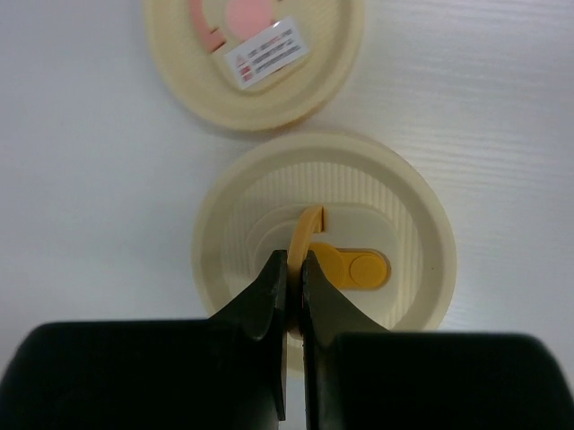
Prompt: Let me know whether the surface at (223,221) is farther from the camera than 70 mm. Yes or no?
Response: yes

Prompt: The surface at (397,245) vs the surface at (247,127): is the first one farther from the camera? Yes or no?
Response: no

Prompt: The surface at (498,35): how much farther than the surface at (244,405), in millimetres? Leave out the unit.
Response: 125

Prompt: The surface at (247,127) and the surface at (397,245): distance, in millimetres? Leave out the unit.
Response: 97

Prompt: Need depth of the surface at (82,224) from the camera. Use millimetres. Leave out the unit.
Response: 236

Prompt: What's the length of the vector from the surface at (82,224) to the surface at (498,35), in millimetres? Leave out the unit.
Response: 269

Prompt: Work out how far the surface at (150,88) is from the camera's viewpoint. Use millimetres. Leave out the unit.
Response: 205

